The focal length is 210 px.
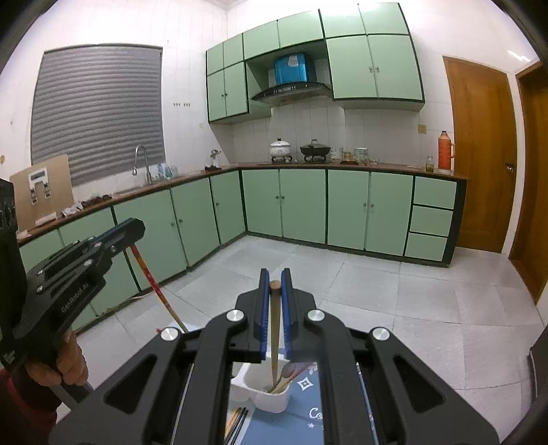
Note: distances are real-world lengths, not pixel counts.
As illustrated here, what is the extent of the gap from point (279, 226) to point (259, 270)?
1.985 feet

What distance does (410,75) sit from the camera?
3.520 feet

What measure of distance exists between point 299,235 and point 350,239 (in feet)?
1.65

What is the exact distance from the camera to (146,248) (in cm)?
134.1

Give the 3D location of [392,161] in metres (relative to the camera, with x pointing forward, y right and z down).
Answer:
(1.792, 1.163, -0.626)

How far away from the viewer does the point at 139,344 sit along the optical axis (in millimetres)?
912

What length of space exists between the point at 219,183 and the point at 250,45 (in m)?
1.58

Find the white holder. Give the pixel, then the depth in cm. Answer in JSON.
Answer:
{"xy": [264, 394], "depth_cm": 23.1}

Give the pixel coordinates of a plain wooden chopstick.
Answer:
[274,329]

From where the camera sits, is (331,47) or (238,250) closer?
(331,47)

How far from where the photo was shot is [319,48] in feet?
4.80

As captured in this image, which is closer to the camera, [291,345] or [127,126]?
[291,345]

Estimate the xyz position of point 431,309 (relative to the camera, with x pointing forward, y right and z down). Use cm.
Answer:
(100.1, 101.3, 55.5)

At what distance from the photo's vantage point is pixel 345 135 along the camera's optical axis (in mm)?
1963

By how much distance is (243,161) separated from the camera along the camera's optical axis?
2.74 meters

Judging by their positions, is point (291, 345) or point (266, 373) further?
point (266, 373)

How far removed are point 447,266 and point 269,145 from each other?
7.734 ft

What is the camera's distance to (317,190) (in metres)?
1.78

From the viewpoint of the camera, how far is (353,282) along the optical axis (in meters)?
1.42
